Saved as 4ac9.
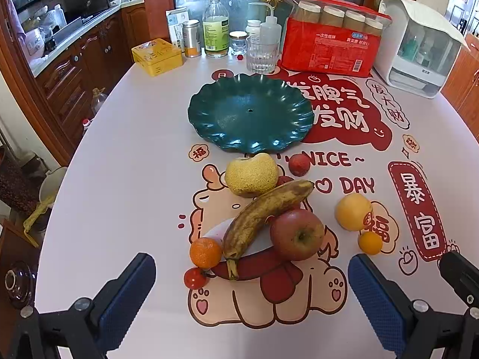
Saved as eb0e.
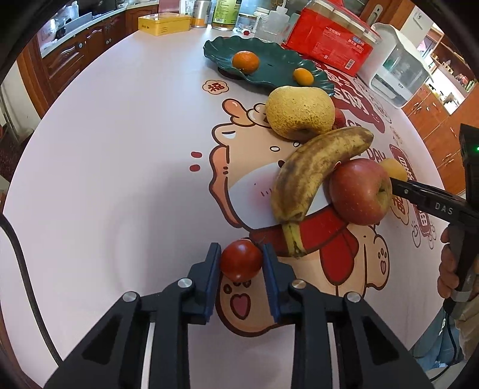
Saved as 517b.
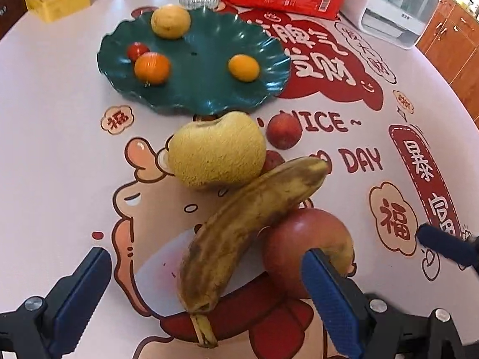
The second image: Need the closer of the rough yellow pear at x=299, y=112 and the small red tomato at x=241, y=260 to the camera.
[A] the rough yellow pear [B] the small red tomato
[B]

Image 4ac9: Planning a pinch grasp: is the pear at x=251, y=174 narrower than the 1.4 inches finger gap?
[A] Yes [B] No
[B]

